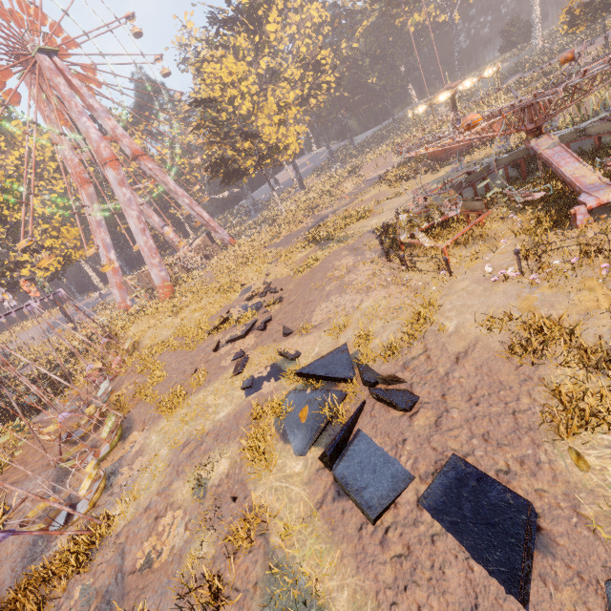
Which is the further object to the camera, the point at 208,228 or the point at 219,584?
the point at 208,228

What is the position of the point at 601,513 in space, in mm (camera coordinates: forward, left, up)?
(4020, -3900, -2732)

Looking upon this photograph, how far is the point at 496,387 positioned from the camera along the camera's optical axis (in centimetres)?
630

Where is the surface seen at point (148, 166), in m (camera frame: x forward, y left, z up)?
(37.31, 19.18, 16.97)

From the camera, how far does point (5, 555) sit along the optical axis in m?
9.32

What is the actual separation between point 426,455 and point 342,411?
223cm

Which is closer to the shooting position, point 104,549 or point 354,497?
point 354,497

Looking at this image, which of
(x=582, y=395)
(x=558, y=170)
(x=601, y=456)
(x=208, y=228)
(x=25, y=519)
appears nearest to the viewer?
(x=601, y=456)

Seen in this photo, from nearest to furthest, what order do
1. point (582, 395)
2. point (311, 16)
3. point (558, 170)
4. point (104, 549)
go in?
point (582, 395) → point (104, 549) → point (558, 170) → point (311, 16)

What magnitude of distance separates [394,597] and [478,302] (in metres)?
6.80

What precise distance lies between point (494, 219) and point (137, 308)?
104ft

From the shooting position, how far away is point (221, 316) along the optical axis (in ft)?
64.3

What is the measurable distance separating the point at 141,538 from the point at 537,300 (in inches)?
439

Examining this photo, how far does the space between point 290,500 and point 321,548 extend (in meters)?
1.29

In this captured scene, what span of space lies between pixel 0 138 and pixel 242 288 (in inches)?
2325

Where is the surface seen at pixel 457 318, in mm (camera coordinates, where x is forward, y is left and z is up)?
(8188, -4081, -345)

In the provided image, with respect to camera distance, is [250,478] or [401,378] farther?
[401,378]

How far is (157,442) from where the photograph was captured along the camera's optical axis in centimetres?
1098

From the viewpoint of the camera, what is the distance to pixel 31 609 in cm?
713

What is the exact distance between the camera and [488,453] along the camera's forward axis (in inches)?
208

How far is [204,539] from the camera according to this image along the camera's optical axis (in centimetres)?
646

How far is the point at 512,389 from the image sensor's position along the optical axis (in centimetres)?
609

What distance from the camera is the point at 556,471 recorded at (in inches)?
182
